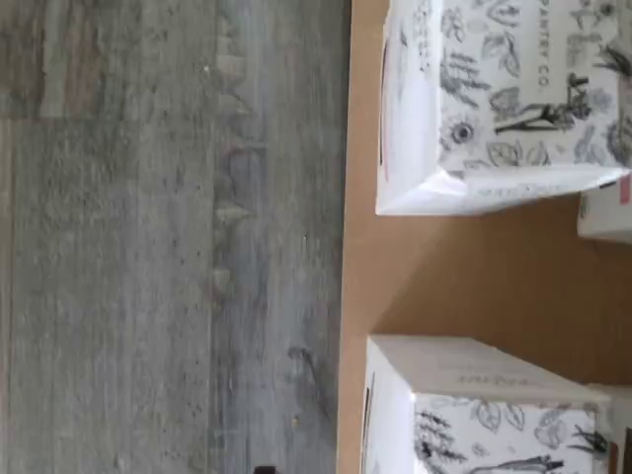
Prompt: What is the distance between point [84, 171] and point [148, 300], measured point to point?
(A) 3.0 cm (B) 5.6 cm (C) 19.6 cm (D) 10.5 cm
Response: D

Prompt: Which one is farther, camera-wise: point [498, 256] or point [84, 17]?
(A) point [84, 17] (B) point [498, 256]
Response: A

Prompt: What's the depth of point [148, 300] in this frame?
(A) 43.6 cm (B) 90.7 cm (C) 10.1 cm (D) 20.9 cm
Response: A

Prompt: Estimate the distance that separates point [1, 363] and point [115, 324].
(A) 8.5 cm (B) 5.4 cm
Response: A

